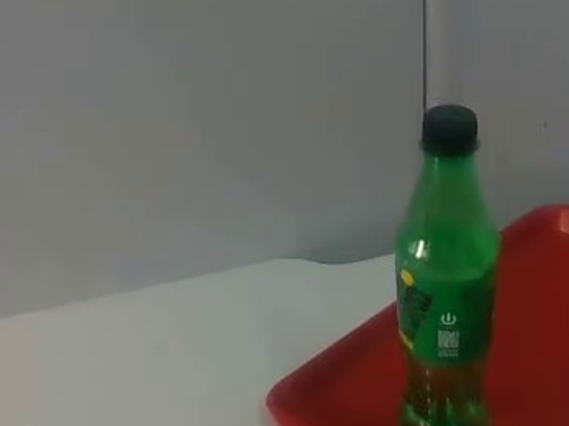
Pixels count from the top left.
**distance from camera to the black cap near (450, 125)?**
51.5 cm

**Any idea how wide the black cap near (450, 125) is?**
2.8 cm

